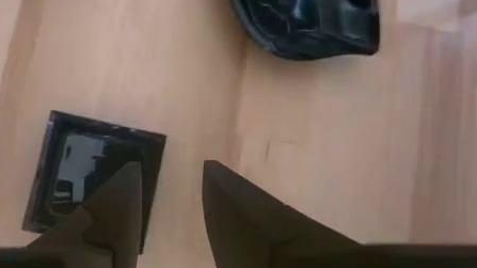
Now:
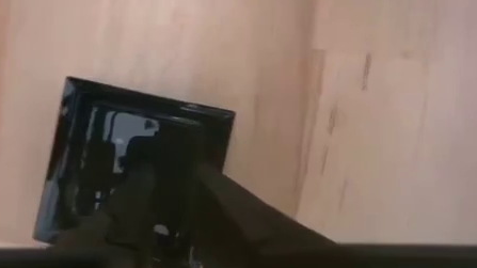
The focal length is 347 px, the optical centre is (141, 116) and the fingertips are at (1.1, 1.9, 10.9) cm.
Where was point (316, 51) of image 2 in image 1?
[237, 135]
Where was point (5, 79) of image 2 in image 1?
[17, 132]
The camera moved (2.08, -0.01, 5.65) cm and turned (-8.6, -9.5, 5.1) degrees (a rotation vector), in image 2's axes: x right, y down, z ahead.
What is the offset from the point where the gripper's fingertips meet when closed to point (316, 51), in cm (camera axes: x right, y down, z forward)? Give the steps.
Same point in image 1: (237, 135)
Lens distortion: small, but the parallax is too slight for a reliable depth
Depth ≈ 13.3 cm
Right of the camera = (x − centre x) × depth / focal length = (316 − 141) × 13.3 / 347 = 6.7 cm
Down from the camera = (y − centre y) × depth / focal length = (51 − 116) × 13.3 / 347 = -2.5 cm
Offset = (right, down, depth) − fingertips = (6.7, -2.5, 13.3) − (1.1, 1.9, 10.9) = (5.6, -4.4, 2.4) cm
Between the fingers? no
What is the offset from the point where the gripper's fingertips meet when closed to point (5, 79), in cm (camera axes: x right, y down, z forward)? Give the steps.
Same point in image 1: (17, 132)
Lens distortion: small
With the camera's turn undone = (17, 132) rotated by (8.6, 9.5, -5.1) degrees = (78, 88)
Shift in x = 78 − 5 = 73 px
Pixels from centre = 78 − 141 = -63 px
Depth = (focal length × move right − pixels from centre × move ahead) / shift = (347 × 2.08 − (-63) × 5.65) / 73 = (721.76 − (-355.95)) / 73 = 1077.71 / 73 = 14.8 cm
Right of the camera = (x − centre x) × depth / focal length = (5 − 141) × 14.8 / 347 = -5.8 cm
Down from the camera = (y − centre y) × depth / focal length = (79 − 116) × 14.8 / 347 = -1.6 cm
Offset = (right, down, depth) − fingertips = (-5.8, -1.6, 14.8) − (1.1, 1.9, 10.9) = (-6.9, -3.5, 3.9) cm
Between the fingers? no
